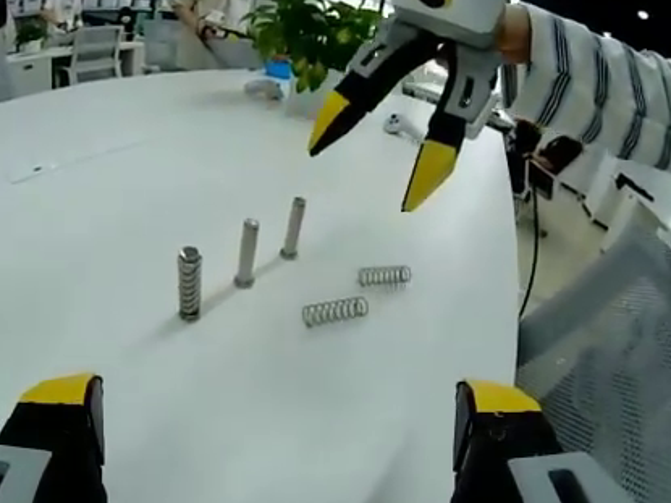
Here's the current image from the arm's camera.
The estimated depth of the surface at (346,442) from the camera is one hundred eighty-two millimetres.
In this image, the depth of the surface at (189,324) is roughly two hundred twenty-three millimetres.
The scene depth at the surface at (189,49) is one thousand three hundred seven millimetres.
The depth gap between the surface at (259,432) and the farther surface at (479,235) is two hundred eighty-eight millimetres.
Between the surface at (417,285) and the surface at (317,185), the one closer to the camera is the surface at (417,285).
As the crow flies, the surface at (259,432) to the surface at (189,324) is ninety-four millimetres.
